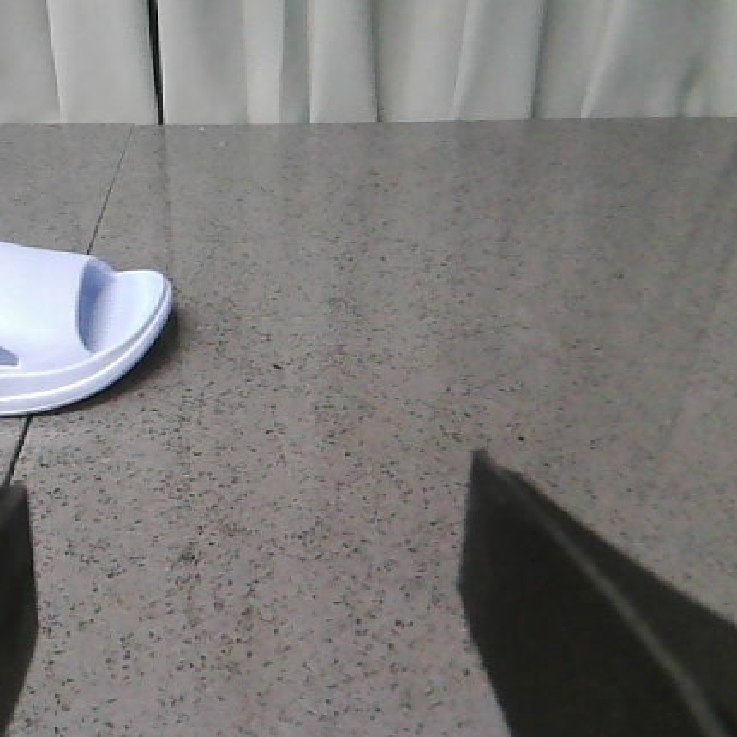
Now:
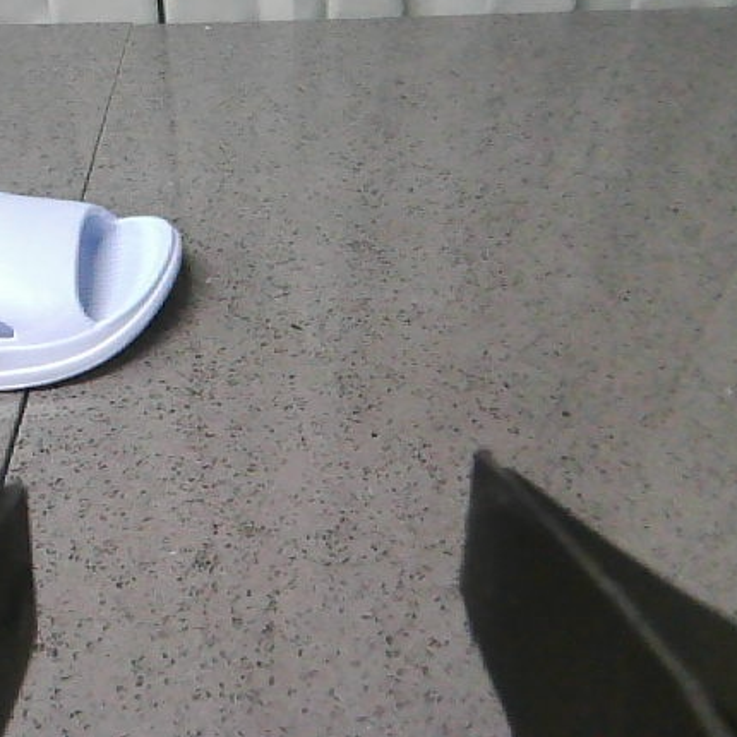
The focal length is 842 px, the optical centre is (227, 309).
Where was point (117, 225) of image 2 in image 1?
[115, 277]
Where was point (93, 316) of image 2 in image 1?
[91, 348]
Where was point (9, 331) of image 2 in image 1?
[14, 359]
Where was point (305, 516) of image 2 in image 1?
[283, 520]
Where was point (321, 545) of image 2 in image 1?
[297, 544]
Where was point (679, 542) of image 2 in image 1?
[623, 542]
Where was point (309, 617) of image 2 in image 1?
[285, 602]
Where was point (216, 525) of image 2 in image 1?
[201, 527]
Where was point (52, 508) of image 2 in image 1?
[50, 512]
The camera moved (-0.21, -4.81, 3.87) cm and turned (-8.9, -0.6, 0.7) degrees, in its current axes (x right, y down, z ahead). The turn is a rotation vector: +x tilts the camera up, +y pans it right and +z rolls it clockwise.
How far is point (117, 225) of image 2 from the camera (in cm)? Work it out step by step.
Same point in image 1: (115, 277)
Lens distortion: small
With the camera's turn undone = (115, 277) rotated by (8.9, 0.6, -0.7) degrees = (121, 146)
Shift in y = 146 − 225 = -79 px
Pixels from centre = 146 − 309 = -163 px
Depth = (focal length × move down − pixels from centre × move ahead) / shift = (842 × (-4.81) − (-163) × 3.87) / (-79) = (-4050.02 − (-630.81)) / (-79) = -3419.21 / (-79) = 43.3 cm
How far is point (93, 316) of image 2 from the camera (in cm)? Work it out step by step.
Same point in image 1: (91, 348)
Lens distortion: small
With the camera's turn undone = (91, 348) rotated by (8.9, 0.6, -0.7) degrees = (99, 218)
Shift in y = 218 − 316 = -98 px
Pixels from centre = 218 − 309 = -91 px
Depth = (focal length × move down − pixels from centre × move ahead) / shift = (842 × (-4.81) − (-91) × 3.87) / (-98) = (-4050.02 − (-352.17)) / (-98) = -3697.85 / (-98) = 37.7 cm
